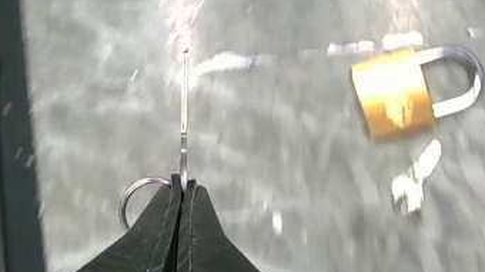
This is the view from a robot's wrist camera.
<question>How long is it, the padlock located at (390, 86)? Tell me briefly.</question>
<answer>around 2.3 inches</answer>
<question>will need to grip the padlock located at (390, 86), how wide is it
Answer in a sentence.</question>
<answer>I'd estimate 1.4 inches.</answer>
